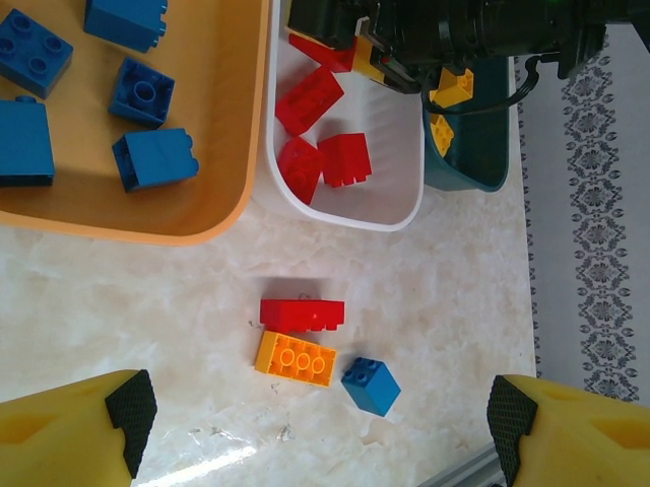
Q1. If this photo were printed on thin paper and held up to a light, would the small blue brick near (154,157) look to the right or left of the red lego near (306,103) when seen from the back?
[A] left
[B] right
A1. B

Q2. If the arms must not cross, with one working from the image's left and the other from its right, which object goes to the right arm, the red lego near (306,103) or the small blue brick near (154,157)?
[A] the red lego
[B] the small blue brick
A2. A

